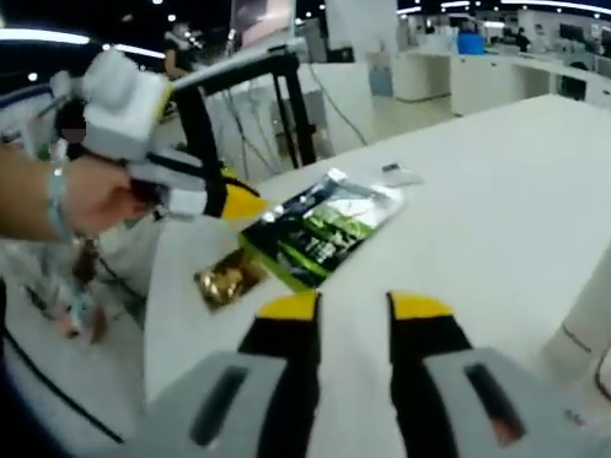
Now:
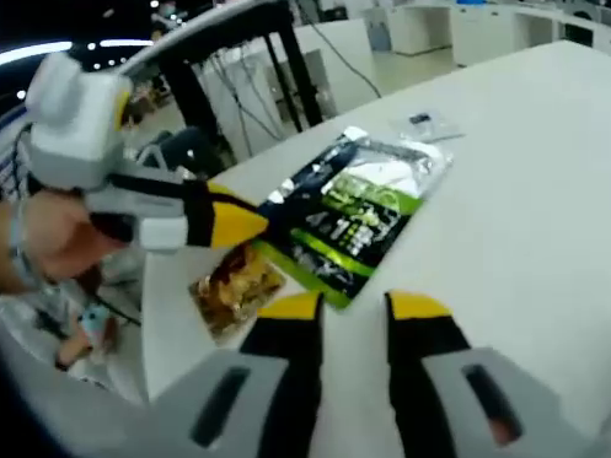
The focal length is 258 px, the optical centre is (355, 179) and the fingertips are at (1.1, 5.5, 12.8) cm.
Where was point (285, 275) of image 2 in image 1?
[269, 273]
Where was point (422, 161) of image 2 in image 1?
[383, 201]
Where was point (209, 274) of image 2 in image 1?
[211, 267]
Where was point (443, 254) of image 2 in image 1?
[383, 268]
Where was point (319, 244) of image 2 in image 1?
[295, 253]
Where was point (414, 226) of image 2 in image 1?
[367, 247]
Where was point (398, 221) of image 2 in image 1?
[355, 243]
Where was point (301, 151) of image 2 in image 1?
[293, 184]
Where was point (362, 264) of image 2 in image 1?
[324, 269]
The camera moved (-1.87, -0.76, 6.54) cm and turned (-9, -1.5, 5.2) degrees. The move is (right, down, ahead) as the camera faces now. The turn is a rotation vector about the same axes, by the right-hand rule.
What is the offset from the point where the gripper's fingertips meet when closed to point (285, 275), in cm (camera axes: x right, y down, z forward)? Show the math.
In image 1: (269, 273)
Lens distortion: too large to triangulate
Estimated depth ≈ 15.3 cm
Right of the camera ≈ -4.5 cm
Down from the camera ≈ 6.2 cm
From the fingertips = (right, down, depth) - fingertips = (-4.5, 6.2, 15.3) - (1.1, 5.5, 12.8) = (-5.6, 0.7, 2.5) cm
Between the fingers? no
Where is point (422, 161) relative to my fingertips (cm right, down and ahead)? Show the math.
In image 1: (383, 201)
Lens distortion: small
Corrected for the turn = (383, 201) rotated by (9, 1.5, -5.2) degrees = (390, 157)
Shift in x = 390 - 422 = -32 px
Pixels from centre = 390 - 355 = 35 px
Depth = (focal length * move right - pixels from centre * move ahead) / shift = (258 * (-1.87) - 35 * 6.54) / (-32) = (-482.46 - 228.9) / (-32) = -711.36 / (-32) = 22.2 cm
Right of the camera = (x - centre x) * depth / focal length = (422 - 355) * 22.2 / 258 = 5.8 cm
Down from the camera = (y - centre y) * depth / focal length = (161 - 179) * 22.2 / 258 = -1.5 cm
From the fingertips = (right, down, depth) - fingertips = (5.8, -1.5, 22.2) - (1.1, 5.5, 12.8) = (4.7, -7.0, 9.4) cm
Between the fingers? no
